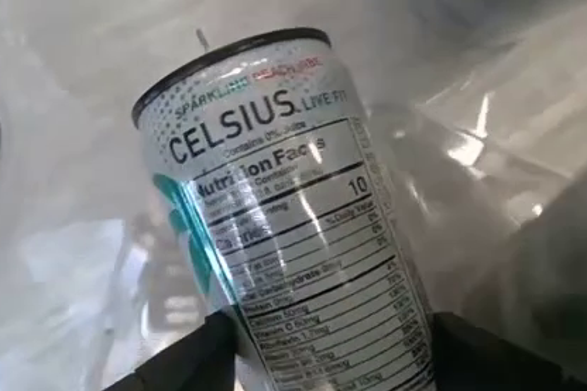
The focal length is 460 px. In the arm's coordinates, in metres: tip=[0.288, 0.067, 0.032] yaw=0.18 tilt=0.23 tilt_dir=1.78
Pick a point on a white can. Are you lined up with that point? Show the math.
White can: at (294, 268)
Spot straight below the gripper: (340, 338)
Gap right in the picture ≈ -0.011 m
Gap up in the picture ≈ 0.019 m
Picture right, in the arm's axes = (cos(yaw), sin(yaw)) = (cos(0.18), sin(0.18)) = (0.984, 0.179)
Picture up, in the arm's axes = (-sin(yaw), cos(yaw)) = (-0.179, 0.984)
Move = gap right × picture right + gap up × picture up = -0.011 × (0.984, 0.179) + 0.019 × (-0.179, 0.984) = (-0.014, 0.017) m
Target = tip + move = (0.288, 0.067) + (-0.014, 0.017) = (0.274, 0.084) m
Distance to move = √((-0.014)² + 0.017²) = 0.022 m
Lined up (within 0.02 m)? 0.022 ≥ 0.02, so no
